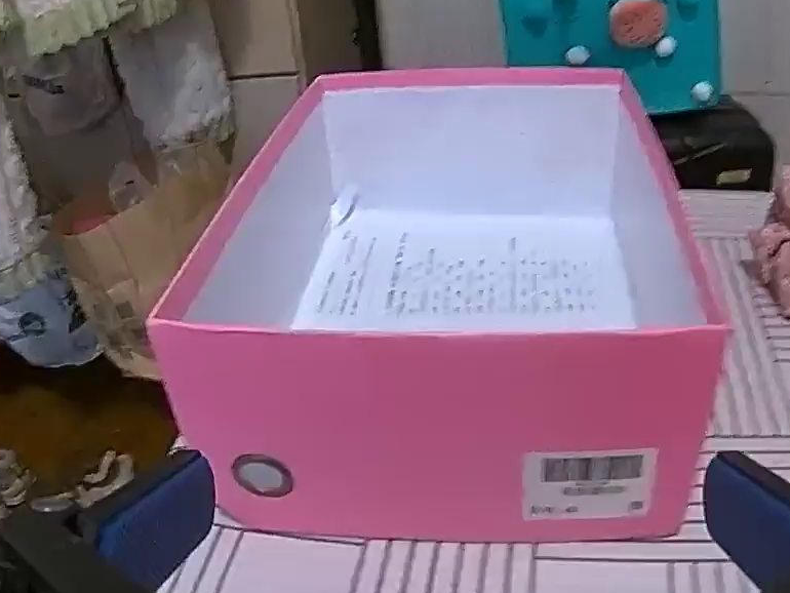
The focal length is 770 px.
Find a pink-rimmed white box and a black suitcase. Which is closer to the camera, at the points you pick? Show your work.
Pink-rimmed white box: at (521, 273), depth ≈ 48.1 cm
Black suitcase: at (714, 148), depth ≈ 100.3 cm
Compare the depths: 48.1 < 100.3
Answer: pink-rimmed white box
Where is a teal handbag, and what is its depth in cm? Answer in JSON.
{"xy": [635, 9], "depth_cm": 92.1}
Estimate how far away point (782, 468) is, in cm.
33.0
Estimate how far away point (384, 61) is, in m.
1.18
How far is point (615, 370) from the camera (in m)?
0.26
